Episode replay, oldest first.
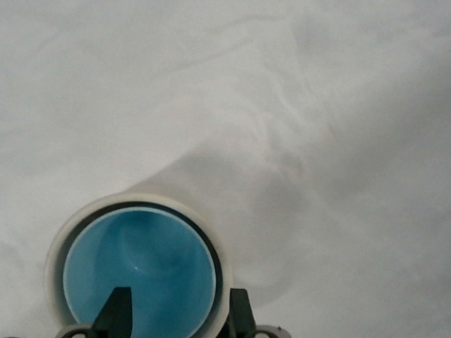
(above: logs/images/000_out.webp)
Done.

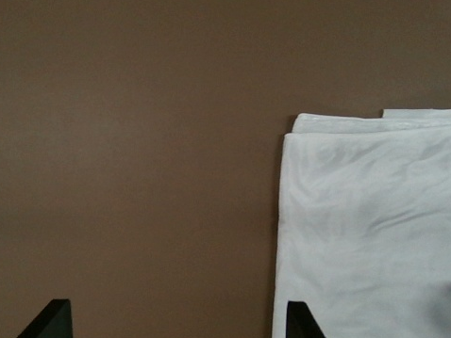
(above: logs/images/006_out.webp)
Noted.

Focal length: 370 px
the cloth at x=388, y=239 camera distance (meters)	0.50
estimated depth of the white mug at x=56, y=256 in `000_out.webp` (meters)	0.17
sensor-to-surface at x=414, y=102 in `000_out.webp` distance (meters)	0.26
